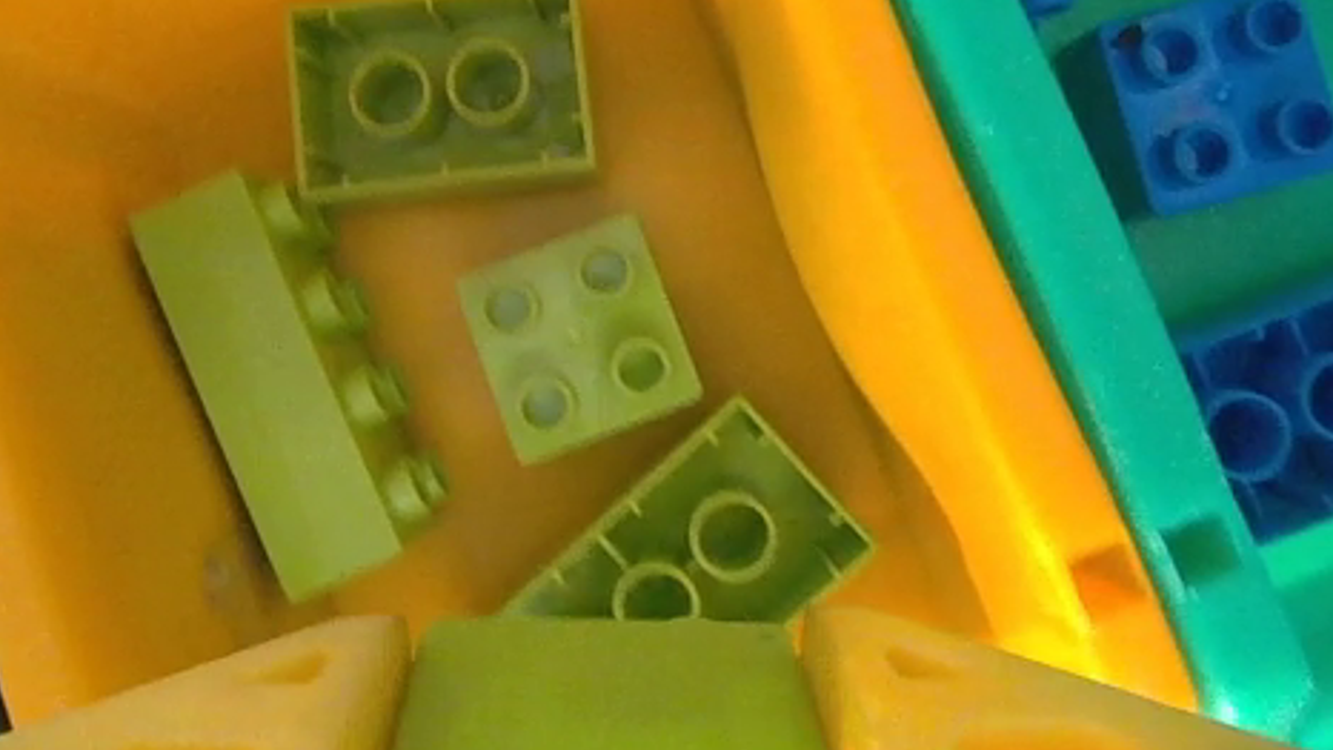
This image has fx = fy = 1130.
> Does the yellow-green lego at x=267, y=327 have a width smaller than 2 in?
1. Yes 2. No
1
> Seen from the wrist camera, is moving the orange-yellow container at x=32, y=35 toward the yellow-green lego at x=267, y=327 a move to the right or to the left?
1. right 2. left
1
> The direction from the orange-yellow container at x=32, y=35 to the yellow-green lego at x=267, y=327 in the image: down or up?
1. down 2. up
1
